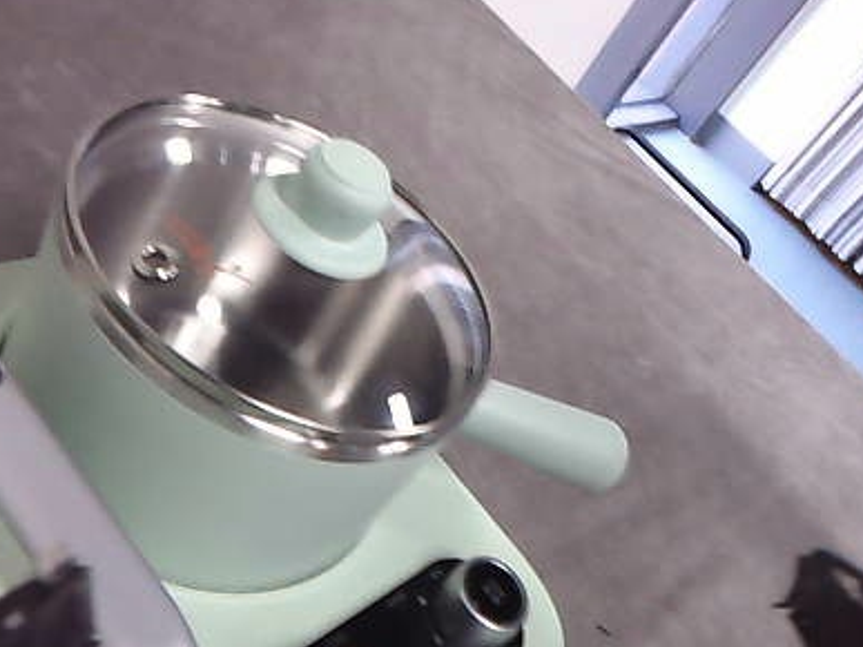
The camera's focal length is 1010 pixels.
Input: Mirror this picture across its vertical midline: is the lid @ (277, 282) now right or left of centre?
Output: right
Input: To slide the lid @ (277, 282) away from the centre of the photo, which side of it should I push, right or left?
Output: right
